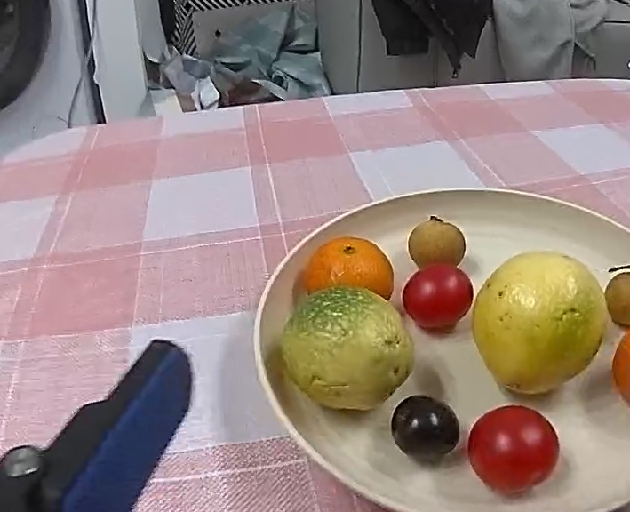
**I'd like to know the distance between point 512,219 and point 28,214. I need it in centimetres. Number only.**
32

**Depth of point 571,52 from the viewer? I need it in centimetres. Number only.**
109

**How far would I have to move to get from point 34,62 to point 394,200 in a straight line? I need it in centimetres. Number only.**
120

